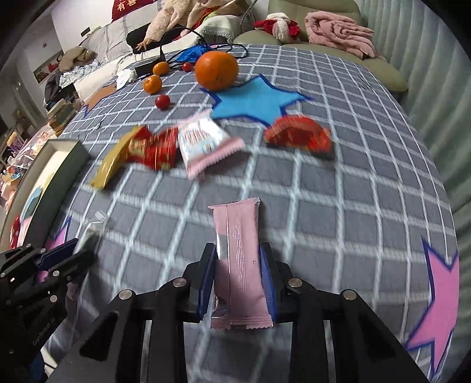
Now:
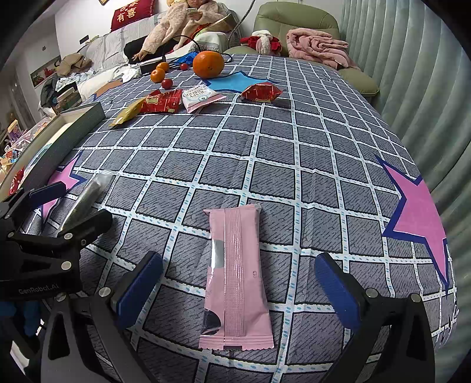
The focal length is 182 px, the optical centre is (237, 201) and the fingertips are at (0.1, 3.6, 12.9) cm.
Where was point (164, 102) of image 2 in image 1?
[153, 156]
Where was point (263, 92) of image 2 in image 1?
[301, 137]
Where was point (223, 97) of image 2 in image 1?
[237, 144]
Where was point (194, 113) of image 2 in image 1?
[197, 176]
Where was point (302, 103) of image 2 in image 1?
[349, 147]
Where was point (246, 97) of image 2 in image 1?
[275, 143]
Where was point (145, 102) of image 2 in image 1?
[129, 153]
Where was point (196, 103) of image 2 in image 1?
[198, 158]
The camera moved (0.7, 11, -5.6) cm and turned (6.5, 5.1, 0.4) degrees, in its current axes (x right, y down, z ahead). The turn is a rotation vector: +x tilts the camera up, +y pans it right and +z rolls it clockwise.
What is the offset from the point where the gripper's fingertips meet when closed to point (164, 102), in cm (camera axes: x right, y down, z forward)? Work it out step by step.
Same point in image 1: (153, 156)
Lens distortion: too large to triangulate
Estimated depth ≈ 21.0 cm
Right of the camera ≈ -10.2 cm
Down from the camera ≈ -13.5 cm
Offset = (right, down, depth) - fingertips = (-10.2, -13.5, 21.0) - (0.1, 3.6, 12.9) = (-10.3, -17.1, 8.1) cm
Between the fingers? no
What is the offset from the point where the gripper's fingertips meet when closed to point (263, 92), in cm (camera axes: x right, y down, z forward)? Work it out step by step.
Same point in image 1: (301, 137)
Lens distortion: too large to triangulate
Estimated depth ≈ 21.8 cm
Right of the camera ≈ 3.5 cm
Down from the camera ≈ -15.1 cm
Offset = (right, down, depth) - fingertips = (3.5, -15.1, 21.8) - (0.1, 3.6, 12.9) = (3.4, -18.7, 8.9) cm
Between the fingers? no
